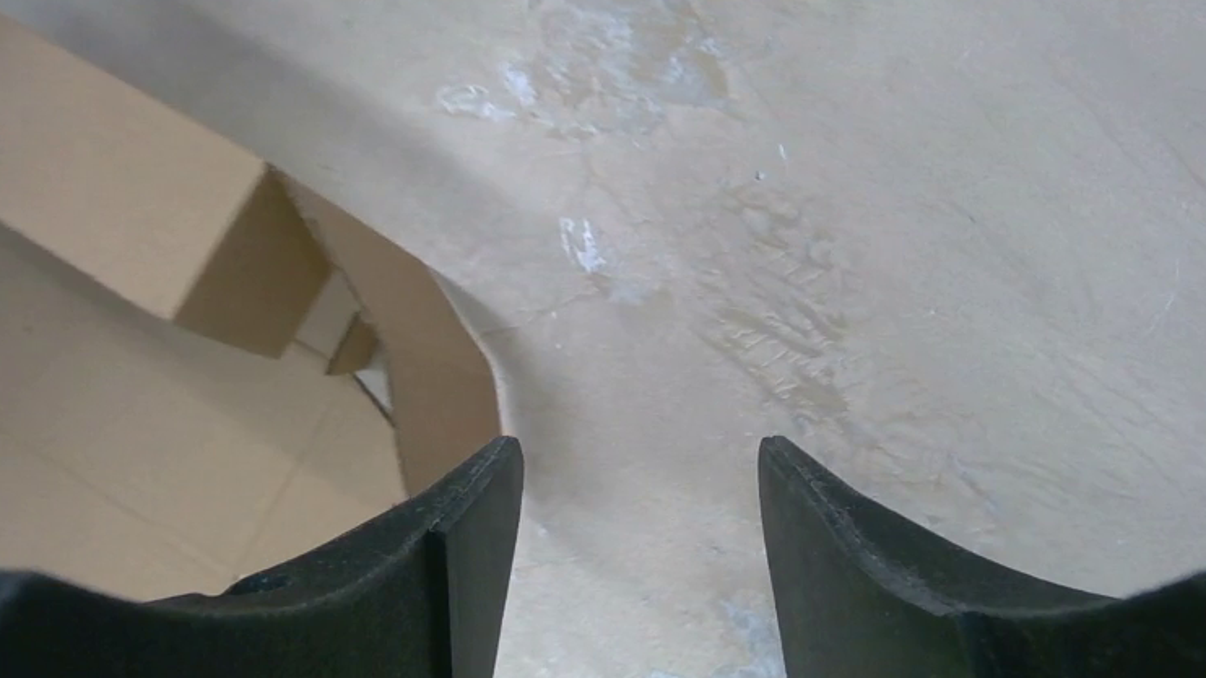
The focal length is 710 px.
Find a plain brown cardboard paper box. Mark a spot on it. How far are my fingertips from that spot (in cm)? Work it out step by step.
Where the fingertips would meet: pixel (638, 449), depth ≈ 15.0 cm
Plain brown cardboard paper box: pixel (78, 161), depth ≈ 18.5 cm
Forward = object depth − fingertip depth = 18.5 − 15.0 = 3.5 cm
Right of the fingertips ≈ -14.8 cm
Down from the fingertips ≈ -7.2 cm
Total distance = √(forward² + right² + down²) = √(3.5² + (-14.8)² + (-7.2)²) = 16.8 cm
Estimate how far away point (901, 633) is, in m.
0.067
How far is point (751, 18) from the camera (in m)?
0.274
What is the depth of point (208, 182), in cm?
17.9
